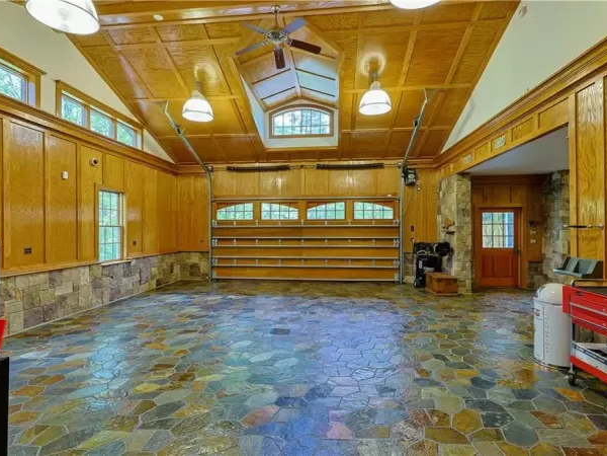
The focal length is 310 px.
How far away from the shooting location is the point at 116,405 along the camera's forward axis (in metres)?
2.55

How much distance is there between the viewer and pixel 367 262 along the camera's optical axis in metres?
8.41

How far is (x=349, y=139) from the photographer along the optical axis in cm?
780

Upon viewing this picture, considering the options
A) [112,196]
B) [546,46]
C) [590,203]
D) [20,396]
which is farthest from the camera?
[112,196]

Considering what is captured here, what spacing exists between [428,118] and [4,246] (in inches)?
307

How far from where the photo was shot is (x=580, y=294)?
9.23 feet

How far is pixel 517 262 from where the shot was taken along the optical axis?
7.69 metres

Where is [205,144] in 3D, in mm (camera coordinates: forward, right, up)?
(8117, -2557, 2193)

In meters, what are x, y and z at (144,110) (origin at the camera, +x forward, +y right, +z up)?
(6.89, -3.55, 2.61)

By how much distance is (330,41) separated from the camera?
509cm

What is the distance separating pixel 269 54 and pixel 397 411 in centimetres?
595

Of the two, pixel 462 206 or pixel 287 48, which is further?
pixel 462 206

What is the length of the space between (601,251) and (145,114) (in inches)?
320

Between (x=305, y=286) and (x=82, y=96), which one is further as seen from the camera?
(x=305, y=286)

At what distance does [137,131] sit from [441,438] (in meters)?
8.01

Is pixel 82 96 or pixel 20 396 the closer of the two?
pixel 20 396

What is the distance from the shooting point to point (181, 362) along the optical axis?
3.39 meters

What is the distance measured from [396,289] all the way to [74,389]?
6.31 meters

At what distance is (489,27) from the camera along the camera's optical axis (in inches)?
188

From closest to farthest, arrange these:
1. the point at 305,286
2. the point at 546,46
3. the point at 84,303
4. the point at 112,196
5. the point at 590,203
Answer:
the point at 590,203 < the point at 546,46 < the point at 84,303 < the point at 112,196 < the point at 305,286

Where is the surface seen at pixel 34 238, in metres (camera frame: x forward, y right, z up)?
(4.68, -4.06, -0.16)

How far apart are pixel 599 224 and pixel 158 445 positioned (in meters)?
4.32

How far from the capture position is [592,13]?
3136 millimetres
